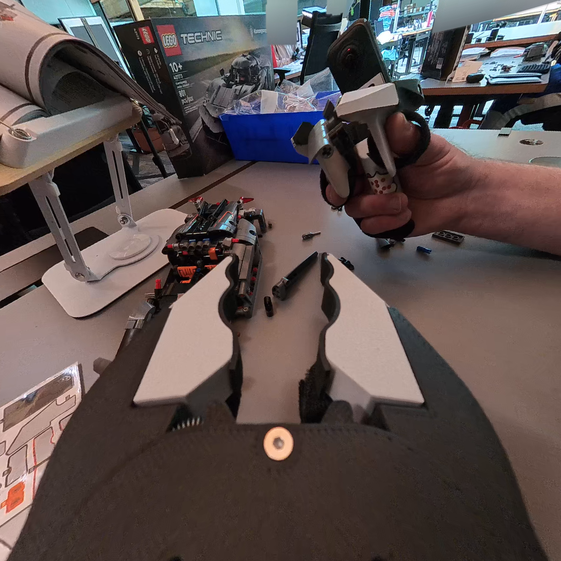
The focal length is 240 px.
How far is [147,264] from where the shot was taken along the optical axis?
338mm

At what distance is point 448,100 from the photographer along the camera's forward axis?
131.3 centimetres

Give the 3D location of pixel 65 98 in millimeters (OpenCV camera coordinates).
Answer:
(-222, -189, 244)

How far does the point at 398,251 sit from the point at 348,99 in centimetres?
20.3

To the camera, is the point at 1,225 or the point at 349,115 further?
the point at 1,225

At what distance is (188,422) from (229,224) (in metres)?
0.248

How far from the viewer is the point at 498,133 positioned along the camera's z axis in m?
0.517

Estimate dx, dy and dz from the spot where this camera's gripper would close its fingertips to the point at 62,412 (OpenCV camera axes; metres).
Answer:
(-0.189, 0.130, 0.053)

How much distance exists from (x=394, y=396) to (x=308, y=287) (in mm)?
211

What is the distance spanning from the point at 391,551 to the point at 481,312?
0.827 feet

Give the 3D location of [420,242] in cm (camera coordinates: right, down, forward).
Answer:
(18.1, -4.9, 30.5)

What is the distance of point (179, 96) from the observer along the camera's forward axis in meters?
0.472

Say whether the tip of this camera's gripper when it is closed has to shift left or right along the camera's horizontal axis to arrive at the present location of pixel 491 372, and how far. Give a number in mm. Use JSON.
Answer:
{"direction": "right", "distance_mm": 164}

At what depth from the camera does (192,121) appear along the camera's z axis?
1.676ft

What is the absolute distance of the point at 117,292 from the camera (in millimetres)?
303

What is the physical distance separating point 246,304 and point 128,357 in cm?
17.6

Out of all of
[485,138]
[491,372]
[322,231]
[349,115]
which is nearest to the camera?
[349,115]

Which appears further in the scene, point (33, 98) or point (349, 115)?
point (33, 98)

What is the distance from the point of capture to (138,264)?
0.341 metres

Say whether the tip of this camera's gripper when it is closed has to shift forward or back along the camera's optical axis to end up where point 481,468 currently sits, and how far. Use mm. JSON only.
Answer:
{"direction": "back", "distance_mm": 103}

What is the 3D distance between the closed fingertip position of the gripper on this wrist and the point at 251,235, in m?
0.145

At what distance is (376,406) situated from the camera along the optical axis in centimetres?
6.1

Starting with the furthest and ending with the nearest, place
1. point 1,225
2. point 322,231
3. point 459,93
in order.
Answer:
point 459,93 > point 1,225 > point 322,231

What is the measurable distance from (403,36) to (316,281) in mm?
6464

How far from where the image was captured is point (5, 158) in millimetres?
178

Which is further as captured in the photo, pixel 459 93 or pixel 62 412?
pixel 459 93

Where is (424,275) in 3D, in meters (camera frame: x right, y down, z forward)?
(0.160, -0.005, 0.262)
